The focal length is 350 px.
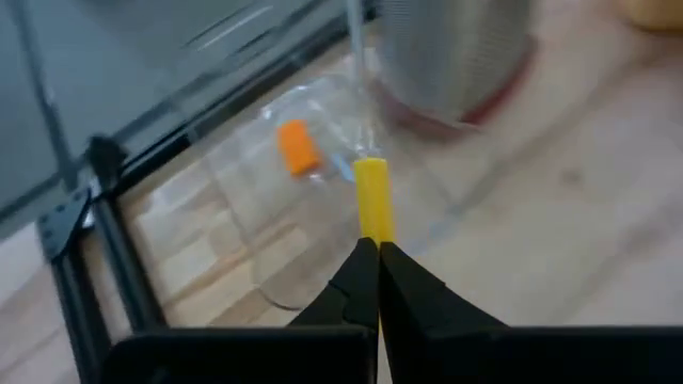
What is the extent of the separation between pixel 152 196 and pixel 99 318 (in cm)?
12.8

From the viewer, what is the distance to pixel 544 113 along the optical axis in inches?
13.03

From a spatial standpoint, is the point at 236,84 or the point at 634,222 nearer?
the point at 634,222

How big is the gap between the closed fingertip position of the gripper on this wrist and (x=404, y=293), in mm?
38

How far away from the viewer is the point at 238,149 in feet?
1.238

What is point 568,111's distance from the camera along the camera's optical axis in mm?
327

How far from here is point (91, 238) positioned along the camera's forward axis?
1.177 feet

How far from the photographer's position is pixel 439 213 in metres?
0.312

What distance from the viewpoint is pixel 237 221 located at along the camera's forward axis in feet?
1.132

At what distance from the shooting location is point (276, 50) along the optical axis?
41.9cm

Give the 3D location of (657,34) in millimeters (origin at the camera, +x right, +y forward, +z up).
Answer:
(311, 340, 160)

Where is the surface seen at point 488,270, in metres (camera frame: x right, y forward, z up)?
(0.120, 0.287, -0.063)

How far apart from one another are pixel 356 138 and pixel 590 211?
0.219 meters

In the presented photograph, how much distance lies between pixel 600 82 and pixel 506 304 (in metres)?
0.238

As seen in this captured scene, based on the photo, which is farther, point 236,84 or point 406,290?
point 236,84

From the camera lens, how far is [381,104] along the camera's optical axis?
358mm

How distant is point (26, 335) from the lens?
326 millimetres

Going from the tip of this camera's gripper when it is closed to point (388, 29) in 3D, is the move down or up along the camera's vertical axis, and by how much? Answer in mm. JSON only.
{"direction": "up", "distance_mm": 154}

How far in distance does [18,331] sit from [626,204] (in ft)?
1.855

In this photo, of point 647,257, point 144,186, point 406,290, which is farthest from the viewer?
point 144,186

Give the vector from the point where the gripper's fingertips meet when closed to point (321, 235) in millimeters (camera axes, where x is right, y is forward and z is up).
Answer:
(-31, 214, -18)

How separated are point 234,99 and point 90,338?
0.277 m

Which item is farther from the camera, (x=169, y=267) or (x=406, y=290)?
(x=169, y=267)

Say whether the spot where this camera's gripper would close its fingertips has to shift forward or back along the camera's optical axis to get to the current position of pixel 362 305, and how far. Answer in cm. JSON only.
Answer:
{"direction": "back", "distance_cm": 4.3}

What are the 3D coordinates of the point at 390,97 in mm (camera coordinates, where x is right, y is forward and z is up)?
(44, 337, 96)

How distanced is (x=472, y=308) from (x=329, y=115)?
32.8 centimetres

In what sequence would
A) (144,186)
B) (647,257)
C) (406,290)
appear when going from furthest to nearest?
(144,186)
(647,257)
(406,290)
